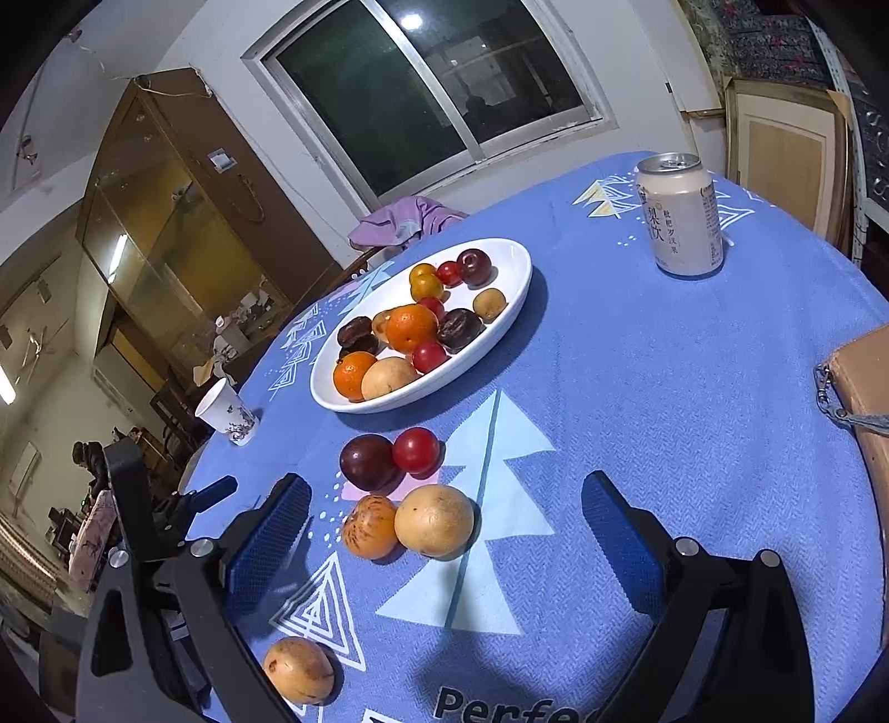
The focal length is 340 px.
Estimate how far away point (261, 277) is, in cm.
117.0
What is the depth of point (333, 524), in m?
0.23
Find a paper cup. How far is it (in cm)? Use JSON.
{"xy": [223, 410], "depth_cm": 39.7}
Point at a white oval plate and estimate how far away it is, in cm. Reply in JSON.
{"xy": [510, 257], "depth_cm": 33.2}
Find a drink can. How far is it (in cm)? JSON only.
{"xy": [677, 194], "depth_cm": 17.0}
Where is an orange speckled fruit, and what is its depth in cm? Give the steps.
Position in the image: (353, 367)
Edges: (344, 396), (360, 351)
Size in the image = √((360 − 344)² + (396 − 351)²) = 48 px
True size ≈ 4.3 cm
Distance from the camera = focal length × true size ÷ size in the image = 340 × 4.3 ÷ 48 = 30.5 cm
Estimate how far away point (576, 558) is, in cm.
13.7
